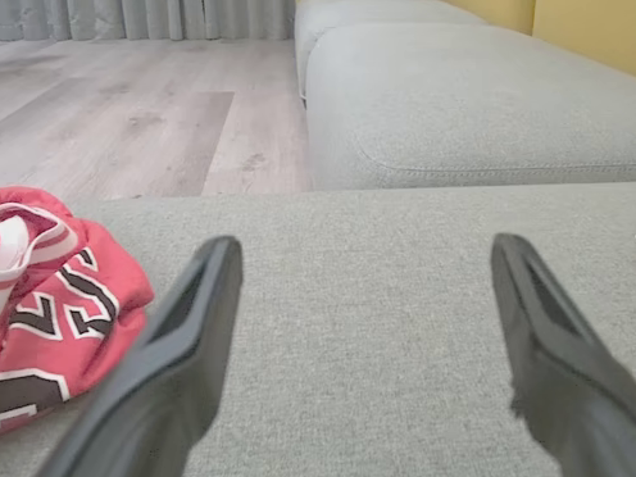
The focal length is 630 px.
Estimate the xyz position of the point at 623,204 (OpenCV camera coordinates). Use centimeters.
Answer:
(23.0, -2.5, 45.4)

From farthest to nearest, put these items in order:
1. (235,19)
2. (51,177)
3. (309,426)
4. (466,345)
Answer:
(235,19) > (51,177) > (466,345) > (309,426)

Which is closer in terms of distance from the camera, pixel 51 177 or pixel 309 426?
pixel 309 426

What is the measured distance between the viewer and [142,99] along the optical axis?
7.674 ft

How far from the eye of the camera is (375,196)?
1.582ft

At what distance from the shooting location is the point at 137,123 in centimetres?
205.3

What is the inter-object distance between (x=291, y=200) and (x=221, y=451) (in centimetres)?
26.7

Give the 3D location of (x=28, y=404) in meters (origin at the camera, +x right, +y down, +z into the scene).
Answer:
(-0.114, 0.066, 0.259)

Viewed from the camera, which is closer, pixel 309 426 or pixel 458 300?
pixel 309 426

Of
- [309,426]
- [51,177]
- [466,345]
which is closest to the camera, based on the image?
[309,426]

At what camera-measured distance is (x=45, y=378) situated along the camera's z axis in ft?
0.876

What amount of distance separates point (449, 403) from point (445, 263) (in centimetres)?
11.9

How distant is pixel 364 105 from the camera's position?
87.9 centimetres

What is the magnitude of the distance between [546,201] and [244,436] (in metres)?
0.312

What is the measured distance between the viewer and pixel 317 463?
9.60 inches

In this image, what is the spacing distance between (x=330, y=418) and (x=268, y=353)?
0.173ft

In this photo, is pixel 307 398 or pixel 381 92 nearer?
pixel 307 398

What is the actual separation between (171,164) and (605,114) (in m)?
1.209

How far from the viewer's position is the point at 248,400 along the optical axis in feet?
0.902

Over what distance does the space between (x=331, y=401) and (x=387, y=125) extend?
21.76 inches

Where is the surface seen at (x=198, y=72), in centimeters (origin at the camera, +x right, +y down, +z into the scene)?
(-52.4, -73.3, 277.2)

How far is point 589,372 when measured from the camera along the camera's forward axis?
0.245ft

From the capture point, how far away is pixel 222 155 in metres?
1.756
